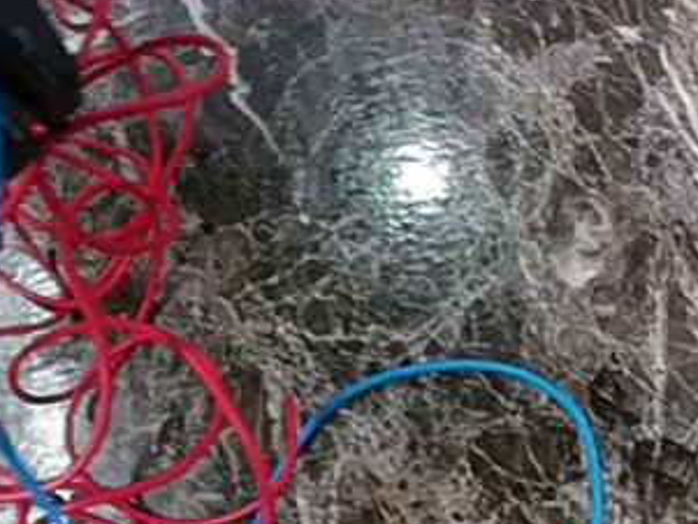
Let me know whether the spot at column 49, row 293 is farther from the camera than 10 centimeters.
Yes
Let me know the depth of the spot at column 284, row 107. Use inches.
7.4 inches
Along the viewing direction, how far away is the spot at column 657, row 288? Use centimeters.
16.1 centimeters
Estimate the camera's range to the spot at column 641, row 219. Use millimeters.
167 millimeters
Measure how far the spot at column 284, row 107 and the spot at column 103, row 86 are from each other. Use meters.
0.049 meters
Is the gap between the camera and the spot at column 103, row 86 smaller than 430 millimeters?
Yes
